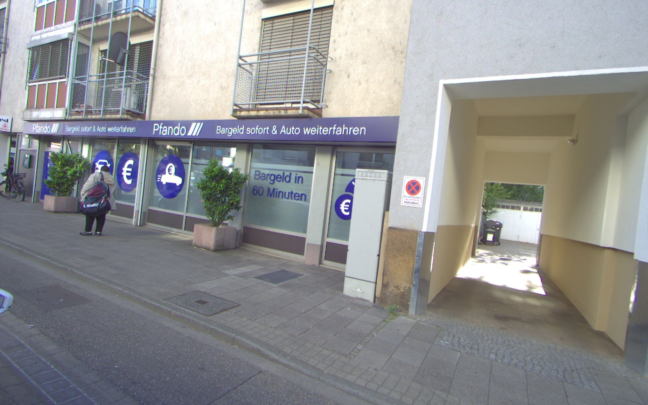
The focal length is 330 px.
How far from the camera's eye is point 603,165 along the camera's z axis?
5373mm

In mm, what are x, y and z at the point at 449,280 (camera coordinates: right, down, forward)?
(2700, 1452, 7233)

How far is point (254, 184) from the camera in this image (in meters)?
8.13

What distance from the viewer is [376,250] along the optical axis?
4.91 meters

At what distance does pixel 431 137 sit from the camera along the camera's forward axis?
178 inches

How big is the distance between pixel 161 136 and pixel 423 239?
7317 millimetres

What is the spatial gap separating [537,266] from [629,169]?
9.34 metres

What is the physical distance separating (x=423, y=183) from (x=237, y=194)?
14.8 feet

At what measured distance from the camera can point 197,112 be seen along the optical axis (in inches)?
344

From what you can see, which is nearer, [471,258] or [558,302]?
[558,302]

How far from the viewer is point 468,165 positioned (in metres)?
8.18

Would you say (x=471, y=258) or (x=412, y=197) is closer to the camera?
(x=412, y=197)

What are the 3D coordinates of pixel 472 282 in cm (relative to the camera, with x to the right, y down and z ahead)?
(335, 156, 756)

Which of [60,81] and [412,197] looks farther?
[60,81]

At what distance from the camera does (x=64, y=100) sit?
1087 cm

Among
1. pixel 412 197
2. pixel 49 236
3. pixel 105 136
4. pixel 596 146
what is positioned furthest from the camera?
pixel 105 136

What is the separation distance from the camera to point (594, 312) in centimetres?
519

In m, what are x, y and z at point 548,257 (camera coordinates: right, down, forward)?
(7.14, 1.40, 10.64)

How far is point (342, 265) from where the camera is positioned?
6677 mm

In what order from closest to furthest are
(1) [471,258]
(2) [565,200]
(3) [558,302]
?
1. (3) [558,302]
2. (2) [565,200]
3. (1) [471,258]

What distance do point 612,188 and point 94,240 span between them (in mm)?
9533

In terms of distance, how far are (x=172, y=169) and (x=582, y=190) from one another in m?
9.78

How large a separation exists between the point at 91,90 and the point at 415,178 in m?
11.5
